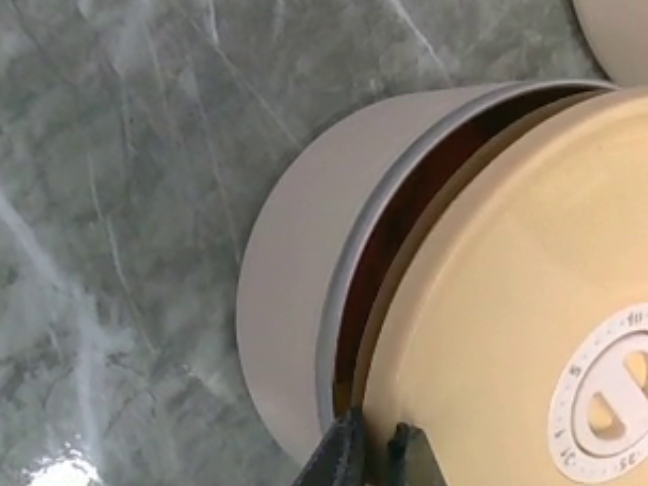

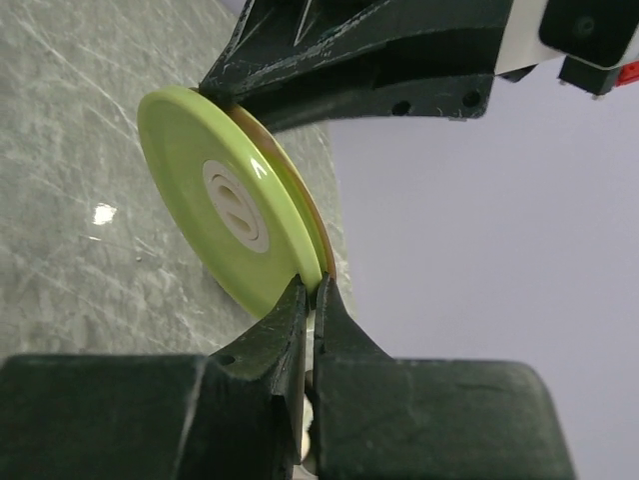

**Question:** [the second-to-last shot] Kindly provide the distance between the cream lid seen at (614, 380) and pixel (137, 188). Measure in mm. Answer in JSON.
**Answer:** {"result_mm": 117}

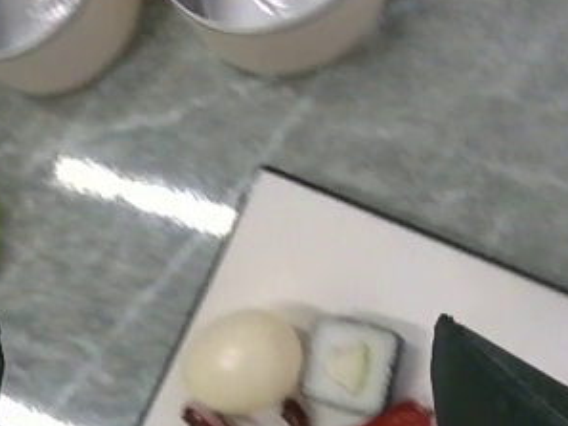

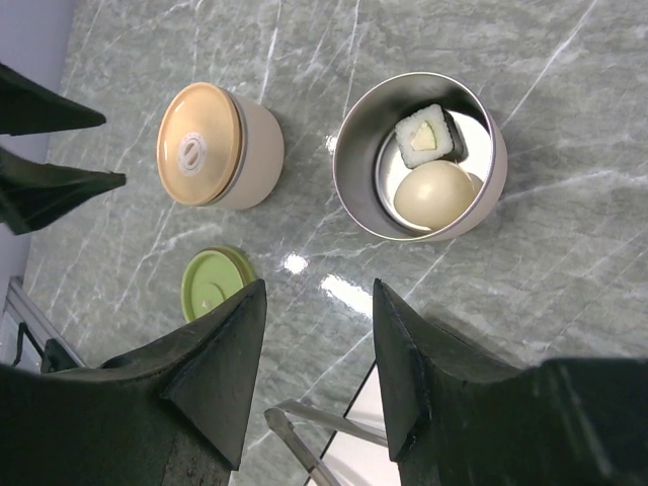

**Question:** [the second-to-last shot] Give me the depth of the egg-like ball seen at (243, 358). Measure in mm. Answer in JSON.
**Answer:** {"result_mm": 342}

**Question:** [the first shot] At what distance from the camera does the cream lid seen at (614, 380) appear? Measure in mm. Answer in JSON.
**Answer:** {"result_mm": 168}

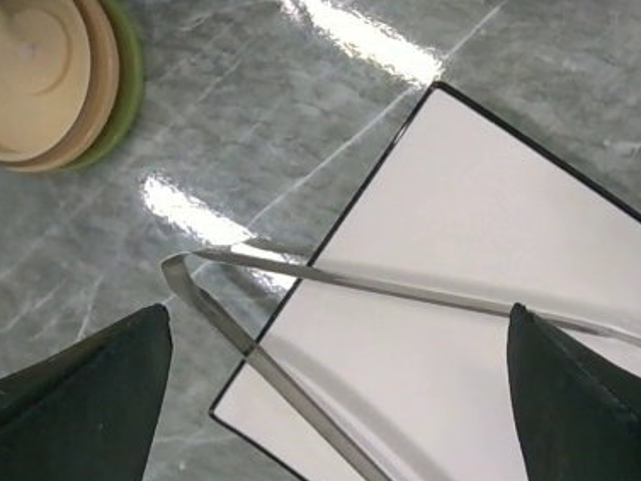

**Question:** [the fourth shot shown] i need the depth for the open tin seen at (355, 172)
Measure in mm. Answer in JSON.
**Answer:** {"result_mm": 320}

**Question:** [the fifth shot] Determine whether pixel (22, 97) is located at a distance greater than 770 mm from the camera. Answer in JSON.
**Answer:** {"result": false}

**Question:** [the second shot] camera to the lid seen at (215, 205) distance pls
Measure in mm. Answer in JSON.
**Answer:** {"result_mm": 175}

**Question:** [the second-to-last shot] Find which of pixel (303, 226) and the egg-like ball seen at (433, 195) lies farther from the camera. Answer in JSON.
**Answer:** {"result": "pixel (303, 226)"}

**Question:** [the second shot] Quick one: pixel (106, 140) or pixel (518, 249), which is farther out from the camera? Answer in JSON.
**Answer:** {"result": "pixel (518, 249)"}

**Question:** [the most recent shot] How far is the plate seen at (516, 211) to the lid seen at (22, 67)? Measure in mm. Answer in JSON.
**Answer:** {"result_mm": 282}

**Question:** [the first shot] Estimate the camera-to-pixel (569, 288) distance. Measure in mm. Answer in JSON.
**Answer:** {"result_mm": 153}

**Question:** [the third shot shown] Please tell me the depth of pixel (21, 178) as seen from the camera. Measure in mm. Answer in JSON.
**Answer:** {"result_mm": 442}

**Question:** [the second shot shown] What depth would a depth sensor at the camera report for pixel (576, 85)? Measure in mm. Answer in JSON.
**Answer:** {"result_mm": 172}

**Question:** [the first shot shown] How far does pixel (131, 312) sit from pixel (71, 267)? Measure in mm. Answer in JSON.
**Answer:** {"result_mm": 17}

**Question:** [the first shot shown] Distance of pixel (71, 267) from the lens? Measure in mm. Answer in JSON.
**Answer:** {"result_mm": 199}

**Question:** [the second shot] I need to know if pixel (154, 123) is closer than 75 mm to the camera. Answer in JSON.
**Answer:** {"result": false}

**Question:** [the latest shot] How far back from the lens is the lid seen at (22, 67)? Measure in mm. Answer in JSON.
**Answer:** {"result_mm": 384}

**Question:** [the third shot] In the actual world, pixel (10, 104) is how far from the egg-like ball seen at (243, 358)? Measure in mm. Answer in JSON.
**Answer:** {"result_mm": 230}

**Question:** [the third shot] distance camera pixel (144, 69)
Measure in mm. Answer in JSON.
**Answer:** {"result_mm": 439}

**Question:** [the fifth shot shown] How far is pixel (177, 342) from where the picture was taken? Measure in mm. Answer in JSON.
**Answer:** {"result_mm": 400}

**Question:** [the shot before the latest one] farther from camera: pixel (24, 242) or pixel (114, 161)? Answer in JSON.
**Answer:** {"result": "pixel (24, 242)"}

